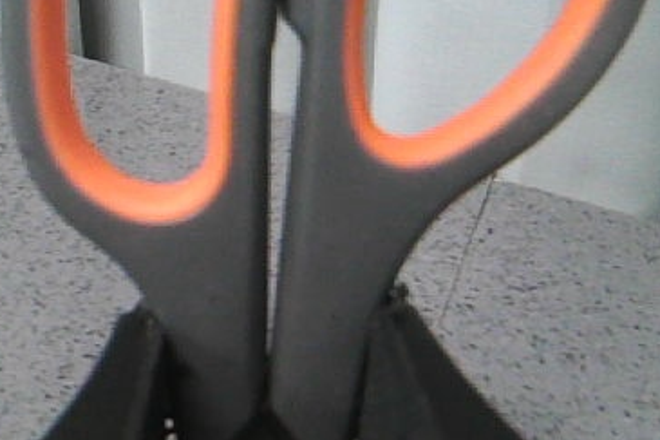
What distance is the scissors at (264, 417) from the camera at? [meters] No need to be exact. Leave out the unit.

0.11

